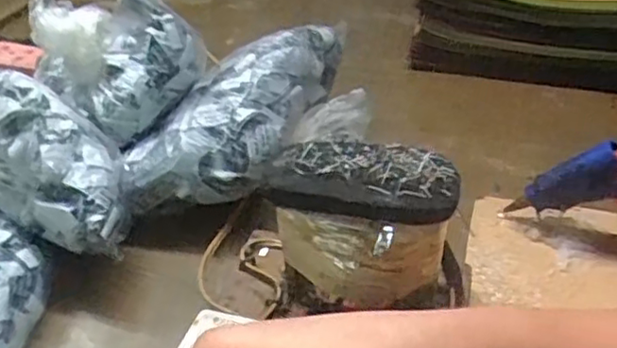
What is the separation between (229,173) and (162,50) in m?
0.11

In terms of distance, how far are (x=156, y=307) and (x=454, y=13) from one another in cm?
41.6

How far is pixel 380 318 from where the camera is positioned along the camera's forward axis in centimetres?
24.1

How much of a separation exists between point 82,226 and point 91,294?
0.197 feet

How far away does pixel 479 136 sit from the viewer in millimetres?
666

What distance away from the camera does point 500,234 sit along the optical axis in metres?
0.46

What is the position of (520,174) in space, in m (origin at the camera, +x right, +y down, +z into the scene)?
(0.227, 0.001, 0.676)

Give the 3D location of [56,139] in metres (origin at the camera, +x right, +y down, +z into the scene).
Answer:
(-0.166, -0.023, 0.429)

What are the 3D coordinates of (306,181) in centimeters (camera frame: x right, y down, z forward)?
(-0.1, 0.4, 33.6)

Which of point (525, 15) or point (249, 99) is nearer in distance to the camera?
point (249, 99)

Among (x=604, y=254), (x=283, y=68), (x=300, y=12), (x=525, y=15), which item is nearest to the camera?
(x=604, y=254)

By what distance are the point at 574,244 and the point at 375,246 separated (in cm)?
19.4

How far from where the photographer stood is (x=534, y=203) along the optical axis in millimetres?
461

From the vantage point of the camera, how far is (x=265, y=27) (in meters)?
1.11

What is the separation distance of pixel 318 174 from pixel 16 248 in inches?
8.85

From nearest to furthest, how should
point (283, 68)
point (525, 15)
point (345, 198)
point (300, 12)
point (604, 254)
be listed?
1. point (345, 198)
2. point (604, 254)
3. point (283, 68)
4. point (525, 15)
5. point (300, 12)

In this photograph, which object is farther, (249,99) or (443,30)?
(443,30)

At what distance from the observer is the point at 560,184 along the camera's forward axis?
43.6 cm

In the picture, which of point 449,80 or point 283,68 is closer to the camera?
point 283,68

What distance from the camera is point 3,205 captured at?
17.81 inches

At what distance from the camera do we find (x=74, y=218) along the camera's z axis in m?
0.42

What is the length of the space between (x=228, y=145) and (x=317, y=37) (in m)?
0.15

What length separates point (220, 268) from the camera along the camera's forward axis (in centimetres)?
46.0
